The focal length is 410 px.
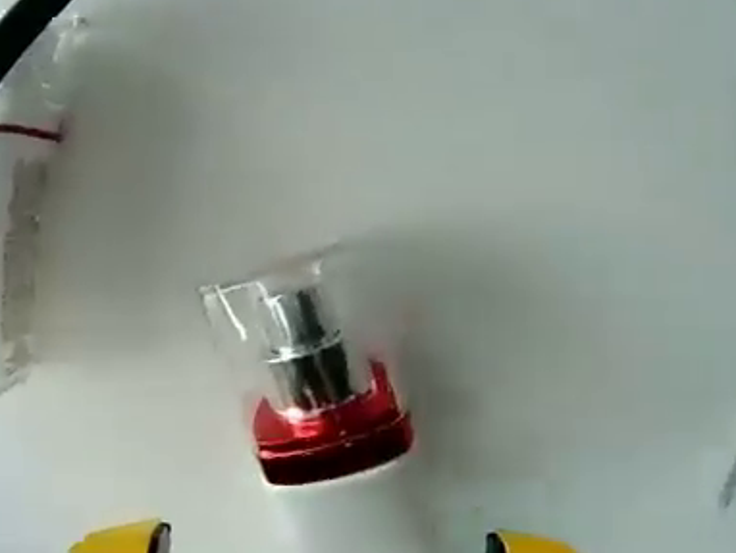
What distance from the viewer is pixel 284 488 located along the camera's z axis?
80mm

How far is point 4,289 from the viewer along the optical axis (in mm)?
83

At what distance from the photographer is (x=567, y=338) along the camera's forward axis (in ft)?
0.397

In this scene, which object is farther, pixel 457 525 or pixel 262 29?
pixel 457 525

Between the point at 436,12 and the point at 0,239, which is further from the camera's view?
the point at 436,12

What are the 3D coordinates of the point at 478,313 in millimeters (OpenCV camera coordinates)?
(32, 10, 116)

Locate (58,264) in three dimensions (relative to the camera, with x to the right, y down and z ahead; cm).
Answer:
(-9.4, -0.8, 9.9)

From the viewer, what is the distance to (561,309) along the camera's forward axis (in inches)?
4.70

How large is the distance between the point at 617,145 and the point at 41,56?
0.586ft

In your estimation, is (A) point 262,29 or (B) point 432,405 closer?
(A) point 262,29

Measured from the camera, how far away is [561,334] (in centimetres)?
12.0

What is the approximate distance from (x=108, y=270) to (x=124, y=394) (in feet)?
0.130

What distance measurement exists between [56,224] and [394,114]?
0.104m

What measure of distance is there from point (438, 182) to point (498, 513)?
11.8 cm

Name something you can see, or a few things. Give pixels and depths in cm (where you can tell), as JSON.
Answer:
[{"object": "red collar", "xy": [334, 426], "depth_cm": 8.1}, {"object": "clear cap", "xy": [276, 311]}, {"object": "white table", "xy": [550, 114], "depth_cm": 11.1}]

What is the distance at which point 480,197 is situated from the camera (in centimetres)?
11.2

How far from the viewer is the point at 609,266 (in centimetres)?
11.9

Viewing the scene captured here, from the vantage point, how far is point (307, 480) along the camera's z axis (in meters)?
0.078
